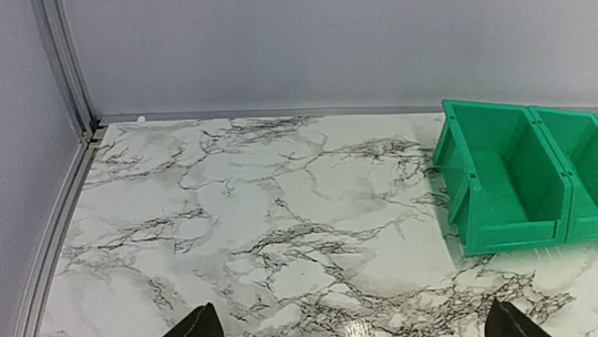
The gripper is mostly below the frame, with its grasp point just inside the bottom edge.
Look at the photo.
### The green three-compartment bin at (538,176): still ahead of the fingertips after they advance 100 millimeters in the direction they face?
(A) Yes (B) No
A

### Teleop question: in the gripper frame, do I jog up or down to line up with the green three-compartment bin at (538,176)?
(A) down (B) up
A

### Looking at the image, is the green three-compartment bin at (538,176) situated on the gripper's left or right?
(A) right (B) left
A

